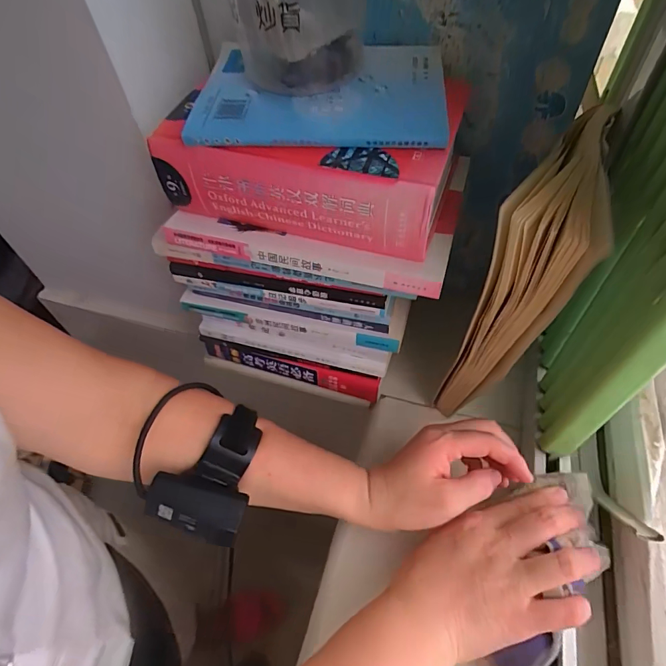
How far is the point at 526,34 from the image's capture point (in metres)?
0.314

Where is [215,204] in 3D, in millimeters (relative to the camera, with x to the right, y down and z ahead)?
(-93, -101, 329)

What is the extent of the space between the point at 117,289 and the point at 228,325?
0.219 m

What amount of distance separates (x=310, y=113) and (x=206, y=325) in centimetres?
24.8

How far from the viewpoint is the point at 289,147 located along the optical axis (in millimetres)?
285

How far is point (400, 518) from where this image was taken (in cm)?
32.2

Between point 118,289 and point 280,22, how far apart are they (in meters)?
0.421

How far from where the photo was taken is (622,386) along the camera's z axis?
0.269m

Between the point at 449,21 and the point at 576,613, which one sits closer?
the point at 576,613

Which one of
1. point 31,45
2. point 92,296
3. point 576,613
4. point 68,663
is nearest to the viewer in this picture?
point 576,613

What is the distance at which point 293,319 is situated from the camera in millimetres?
416

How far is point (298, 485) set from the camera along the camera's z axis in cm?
32.9

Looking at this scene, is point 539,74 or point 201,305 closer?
point 539,74

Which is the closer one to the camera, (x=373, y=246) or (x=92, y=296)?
(x=373, y=246)

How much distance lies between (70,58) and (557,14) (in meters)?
0.370

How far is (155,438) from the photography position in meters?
0.308

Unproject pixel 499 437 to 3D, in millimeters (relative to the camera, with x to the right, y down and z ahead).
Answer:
(131, 83, 329)

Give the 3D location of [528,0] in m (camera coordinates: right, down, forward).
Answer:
(0.137, -0.234, 0.294)

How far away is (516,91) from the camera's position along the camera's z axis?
34.5 cm

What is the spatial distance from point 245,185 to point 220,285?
0.398 ft

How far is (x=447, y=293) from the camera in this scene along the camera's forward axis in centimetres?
57.9

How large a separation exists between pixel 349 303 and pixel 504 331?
0.130 meters

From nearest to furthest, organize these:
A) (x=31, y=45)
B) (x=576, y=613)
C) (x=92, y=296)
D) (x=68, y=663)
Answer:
1. (x=576, y=613)
2. (x=68, y=663)
3. (x=31, y=45)
4. (x=92, y=296)
